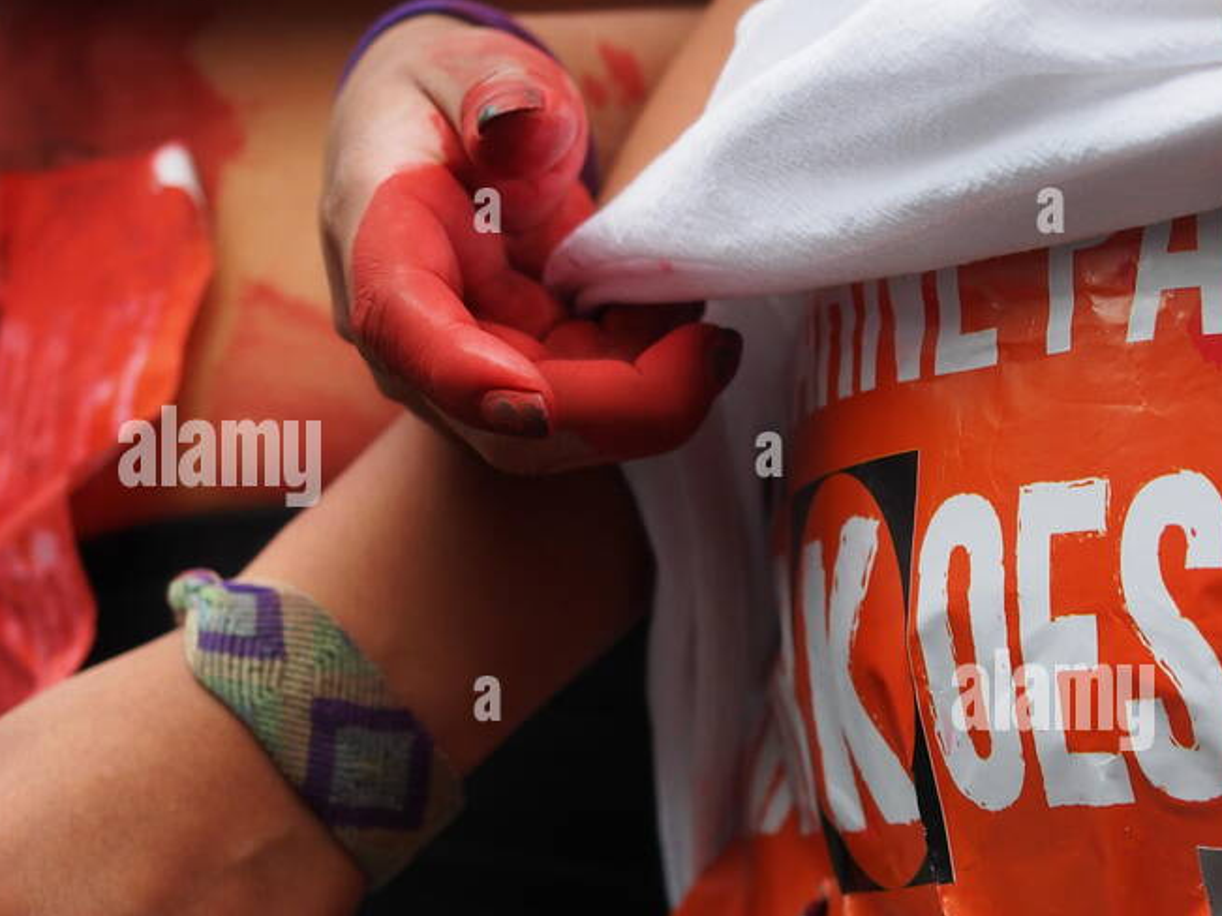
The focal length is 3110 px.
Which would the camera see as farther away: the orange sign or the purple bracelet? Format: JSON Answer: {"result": "purple bracelet"}
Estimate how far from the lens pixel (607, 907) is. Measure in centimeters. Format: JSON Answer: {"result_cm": 106.5}
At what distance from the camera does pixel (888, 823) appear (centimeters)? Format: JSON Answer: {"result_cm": 80.4}
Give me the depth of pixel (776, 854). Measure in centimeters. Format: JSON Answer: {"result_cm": 89.6}
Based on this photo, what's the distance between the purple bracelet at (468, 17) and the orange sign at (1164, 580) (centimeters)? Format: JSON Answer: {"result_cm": 32.6}
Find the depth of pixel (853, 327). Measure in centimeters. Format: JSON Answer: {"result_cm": 81.9}
